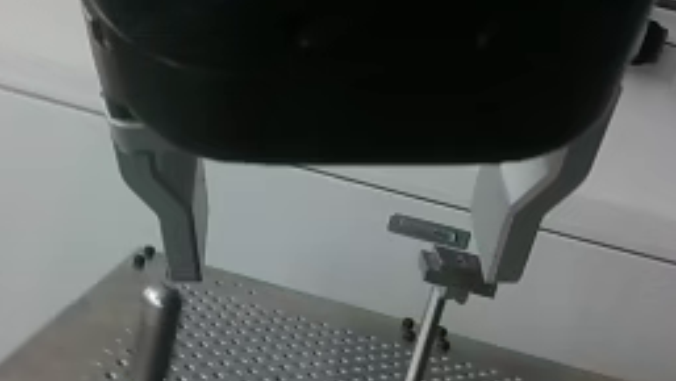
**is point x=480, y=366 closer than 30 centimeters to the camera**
No

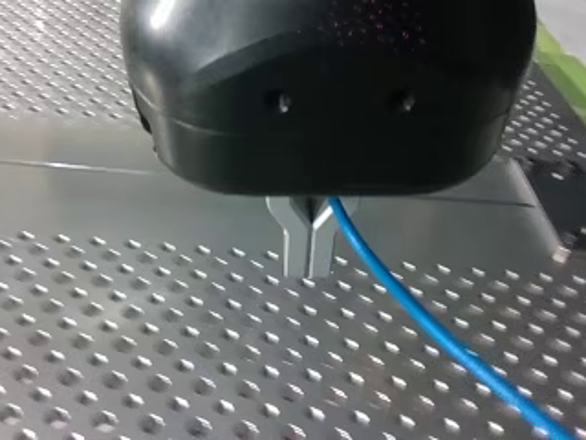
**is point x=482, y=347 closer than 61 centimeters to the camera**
Yes

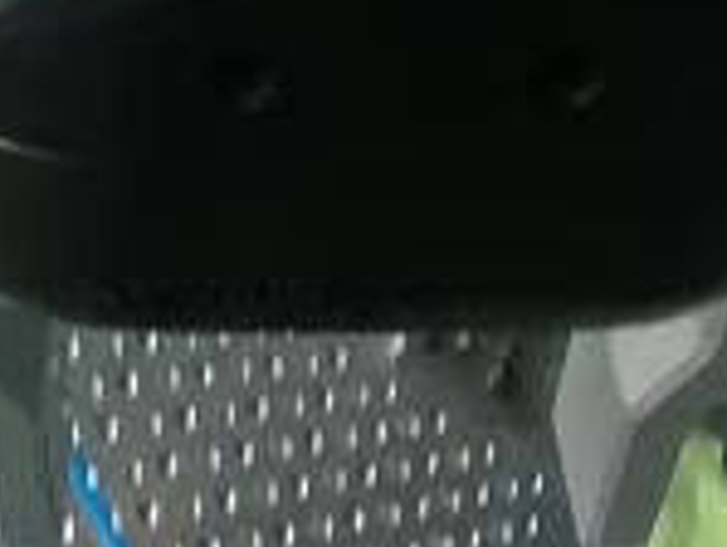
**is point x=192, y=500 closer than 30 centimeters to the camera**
No

